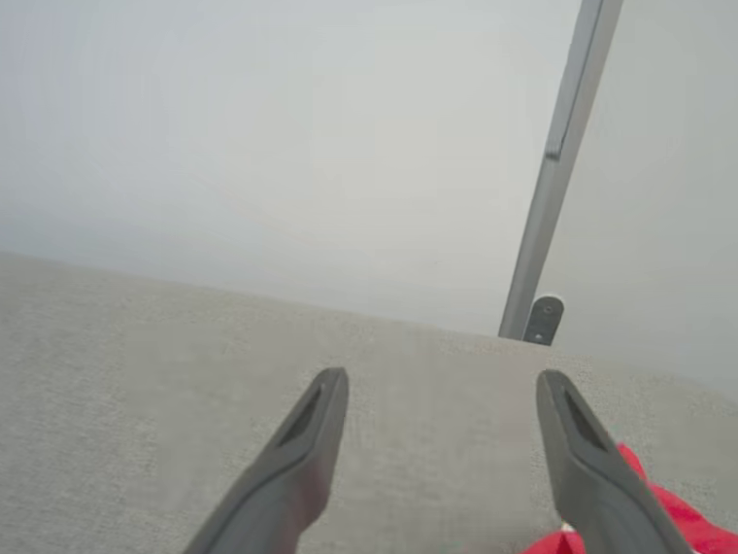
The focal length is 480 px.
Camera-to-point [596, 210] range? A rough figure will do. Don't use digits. five hundred fifty millimetres
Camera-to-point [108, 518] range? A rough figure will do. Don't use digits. two hundred sixty-three millimetres
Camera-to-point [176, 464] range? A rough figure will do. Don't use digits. two hundred ninety-one millimetres
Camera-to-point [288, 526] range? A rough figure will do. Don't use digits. seventy-three millimetres
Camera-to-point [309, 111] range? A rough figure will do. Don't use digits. five hundred thirty millimetres
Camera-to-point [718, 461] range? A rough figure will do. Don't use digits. two hundred ninety-nine millimetres
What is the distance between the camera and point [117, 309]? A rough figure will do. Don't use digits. four hundred thirty-six millimetres
